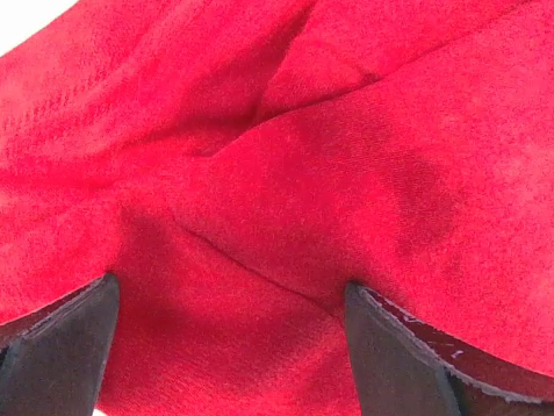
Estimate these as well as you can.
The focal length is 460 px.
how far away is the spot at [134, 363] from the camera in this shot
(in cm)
The spot at [134, 363] has a depth from the camera of 14 centimetres.
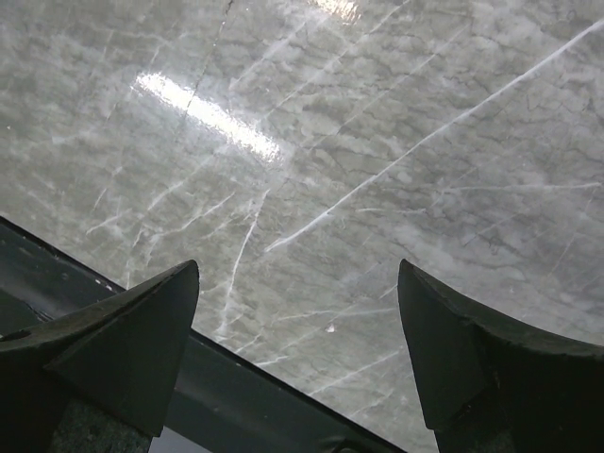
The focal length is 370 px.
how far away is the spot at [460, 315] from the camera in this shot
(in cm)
The spot at [460, 315] has a depth from the camera of 9 centimetres.
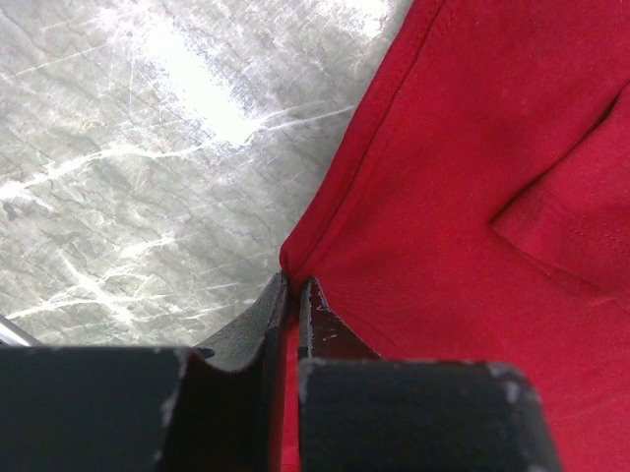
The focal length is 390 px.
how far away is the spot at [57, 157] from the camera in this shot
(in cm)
The spot at [57, 157] has a depth from the camera of 16 centimetres.
